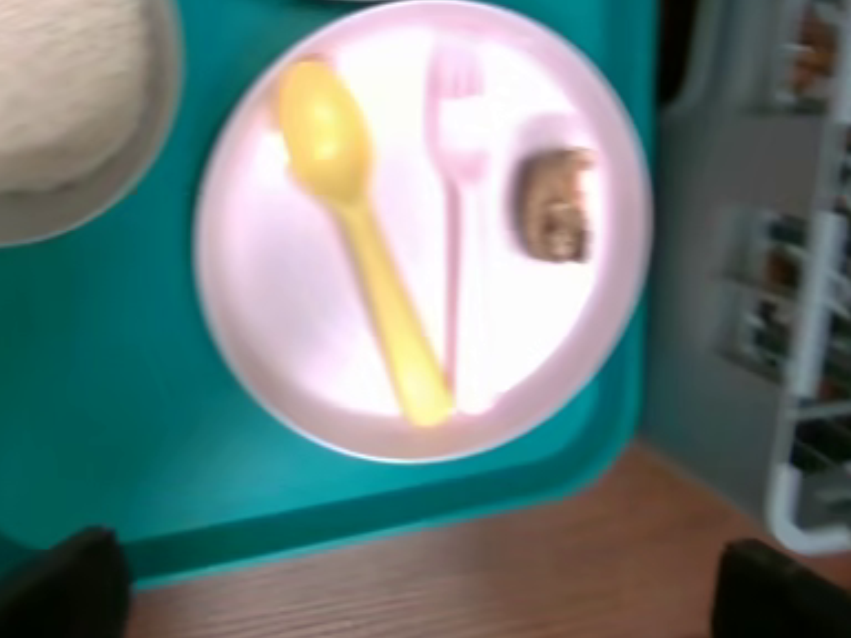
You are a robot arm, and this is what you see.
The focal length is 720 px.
Measured against the claw, the teal serving tray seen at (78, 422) lies left.
The forward offset of the teal serving tray from the gripper's fingertips along the approach axis is 168 mm.
